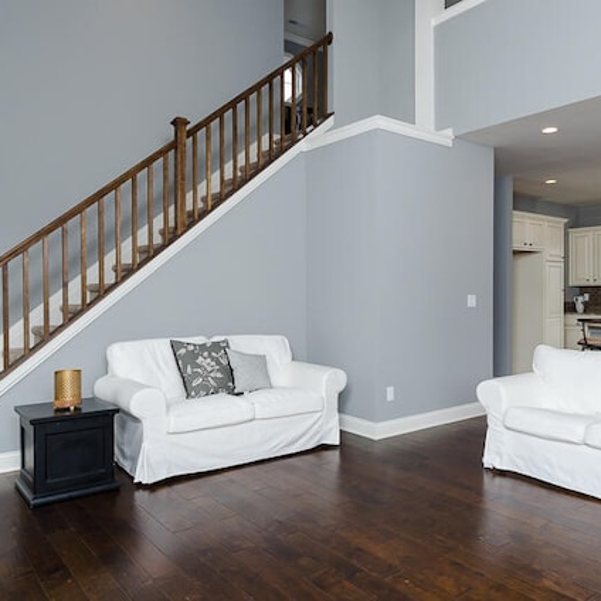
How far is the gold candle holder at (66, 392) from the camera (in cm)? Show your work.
Edges: (68, 368), (68, 411)
Real size ≈ 26.6 cm
Apparent size = 411 - 368 = 43 px
Focal length ≈ 590 px
Depth = focal length · real size / apparent size = 590 · 26.6 / 43 = 365.0 cm
